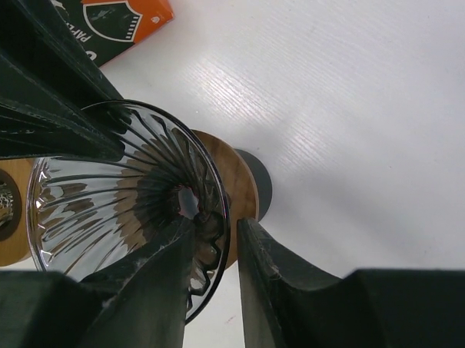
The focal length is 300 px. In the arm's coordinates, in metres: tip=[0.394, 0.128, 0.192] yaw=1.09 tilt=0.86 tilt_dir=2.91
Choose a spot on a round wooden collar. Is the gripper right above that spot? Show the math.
Round wooden collar: at (234, 173)
Going straight down, the gripper lands at: (221, 215)
Offset right in the image: about 0.001 m
Offset up in the image: about 0.023 m
Image right, in the arm's axes = (cos(yaw), sin(yaw)) = (cos(1.09), sin(1.09)) = (0.462, 0.887)
Image up, in the arm's axes = (-sin(yaw), cos(yaw)) = (-0.887, 0.462)
Move = offset right * image right + offset up * image up = 0.001 * (0.462, 0.887) + 0.023 * (-0.887, 0.462) = (-0.020, 0.012) m
Target = tip + move = (0.394, 0.128) + (-0.020, 0.012) = (0.374, 0.140) m
Distance to move = sqrt((-0.020)^2 + 0.012^2) = 0.023 m
Lined up (within 0.02 m)? 0.023 >= 0.02, so no
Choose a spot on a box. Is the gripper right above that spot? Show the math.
Box: at (107, 27)
Going straight down, the gripper lands at: (221, 215)
Offset right in the image: about -0.160 m
Offset up in the image: about 0.173 m
Image right, in the arm's axes = (cos(yaw), sin(yaw)) = (cos(1.09), sin(1.09)) = (0.462, 0.887)
Image up, in the arm's axes = (-sin(yaw), cos(yaw)) = (-0.887, 0.462)
Move = offset right * image right + offset up * image up = -0.160 * (0.462, 0.887) + 0.173 * (-0.887, 0.462) = (-0.227, -0.062) m
Target = tip + move = (0.394, 0.128) + (-0.227, -0.062) = (0.167, 0.066) m
Distance to move = sqrt((-0.227)^2 + (-0.062)^2) = 0.235 m
Lined up (within 0.02 m)? 0.235 >= 0.02, so no
